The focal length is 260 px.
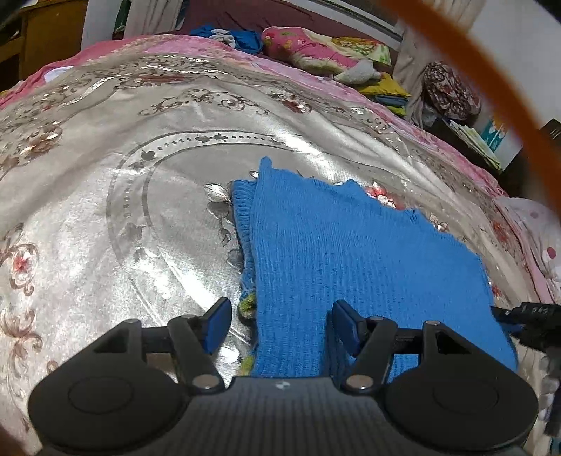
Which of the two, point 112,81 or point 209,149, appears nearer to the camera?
point 209,149

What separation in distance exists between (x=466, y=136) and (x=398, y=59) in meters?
0.789

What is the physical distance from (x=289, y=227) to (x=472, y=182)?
2.821 ft

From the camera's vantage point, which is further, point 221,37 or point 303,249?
point 221,37

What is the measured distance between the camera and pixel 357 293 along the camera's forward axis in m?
0.194

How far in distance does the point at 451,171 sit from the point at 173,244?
0.811 meters

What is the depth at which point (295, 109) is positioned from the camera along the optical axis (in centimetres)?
46.1

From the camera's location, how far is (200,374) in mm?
63

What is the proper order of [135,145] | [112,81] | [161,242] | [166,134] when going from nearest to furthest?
[161,242]
[135,145]
[166,134]
[112,81]

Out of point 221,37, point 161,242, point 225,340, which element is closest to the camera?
point 225,340

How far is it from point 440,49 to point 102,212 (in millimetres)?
2186

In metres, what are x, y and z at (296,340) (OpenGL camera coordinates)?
(0.009, -0.059, -0.153)

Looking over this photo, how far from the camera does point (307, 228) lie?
22.0cm

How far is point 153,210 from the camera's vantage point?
19.0cm

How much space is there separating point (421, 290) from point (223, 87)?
0.452 m

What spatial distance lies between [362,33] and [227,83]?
167.2 cm

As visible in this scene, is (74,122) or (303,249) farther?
(74,122)

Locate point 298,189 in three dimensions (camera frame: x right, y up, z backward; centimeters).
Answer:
(1.7, 5.6, -26.8)

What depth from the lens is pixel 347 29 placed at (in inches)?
53.27

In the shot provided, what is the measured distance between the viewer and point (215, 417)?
0.153ft

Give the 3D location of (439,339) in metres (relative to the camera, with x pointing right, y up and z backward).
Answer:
(0.061, -0.037, -0.082)

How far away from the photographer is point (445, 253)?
316 mm

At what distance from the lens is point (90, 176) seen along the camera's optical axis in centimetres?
18.4
